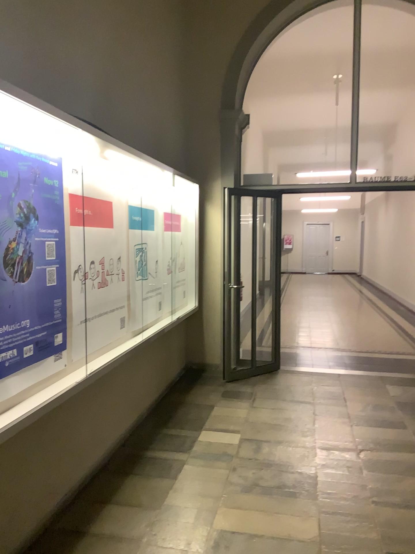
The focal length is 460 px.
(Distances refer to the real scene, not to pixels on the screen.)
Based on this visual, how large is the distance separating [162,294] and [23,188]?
221 cm

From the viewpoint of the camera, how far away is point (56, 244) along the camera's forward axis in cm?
246

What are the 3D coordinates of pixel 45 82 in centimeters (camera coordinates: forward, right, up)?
(239, -84, 98)

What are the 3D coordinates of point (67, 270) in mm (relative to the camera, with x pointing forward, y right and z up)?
(2566, -781, 2)

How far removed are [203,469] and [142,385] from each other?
40.2 inches

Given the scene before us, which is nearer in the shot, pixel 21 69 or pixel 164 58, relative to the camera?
pixel 21 69

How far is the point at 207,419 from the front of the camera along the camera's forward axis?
3.90m

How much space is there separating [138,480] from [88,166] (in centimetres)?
200

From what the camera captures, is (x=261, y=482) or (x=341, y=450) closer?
(x=261, y=482)

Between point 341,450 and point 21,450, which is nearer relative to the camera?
point 21,450

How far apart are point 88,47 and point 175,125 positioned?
174 centimetres

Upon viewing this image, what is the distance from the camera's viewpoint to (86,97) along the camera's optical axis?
2.85 m

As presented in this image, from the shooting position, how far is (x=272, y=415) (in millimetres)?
3990

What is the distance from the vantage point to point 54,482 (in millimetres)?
2557

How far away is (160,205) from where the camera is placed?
13.4ft

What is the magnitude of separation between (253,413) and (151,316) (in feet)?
4.06

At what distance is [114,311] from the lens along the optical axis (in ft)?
10.8

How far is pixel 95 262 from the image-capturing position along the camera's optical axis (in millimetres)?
2938

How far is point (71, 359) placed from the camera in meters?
2.63

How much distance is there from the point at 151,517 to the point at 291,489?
0.88m

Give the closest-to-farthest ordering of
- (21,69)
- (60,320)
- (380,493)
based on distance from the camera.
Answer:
(21,69)
(60,320)
(380,493)

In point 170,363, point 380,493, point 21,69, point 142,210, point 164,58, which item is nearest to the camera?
point 21,69

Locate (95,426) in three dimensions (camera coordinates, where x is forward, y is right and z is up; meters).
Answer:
(3.05, -0.74, -1.03)
